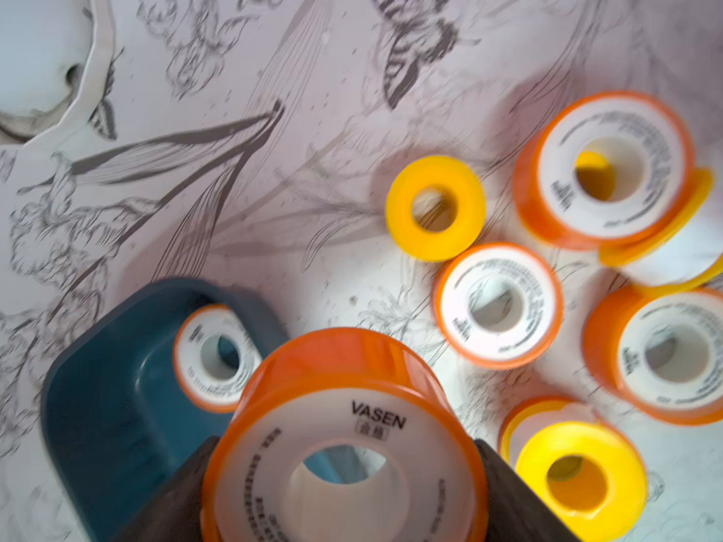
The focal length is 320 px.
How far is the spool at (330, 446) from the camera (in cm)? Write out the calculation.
True size ≈ 5.3 cm
Edge pixels: (217, 446), (474, 446)
Size in the image = 474 - 217 = 257 px
Depth = focal length × true size / size in the image = 320 × 5.3 / 257 = 6.6 cm
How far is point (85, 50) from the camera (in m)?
0.25
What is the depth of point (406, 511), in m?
0.07
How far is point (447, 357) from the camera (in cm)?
21.7
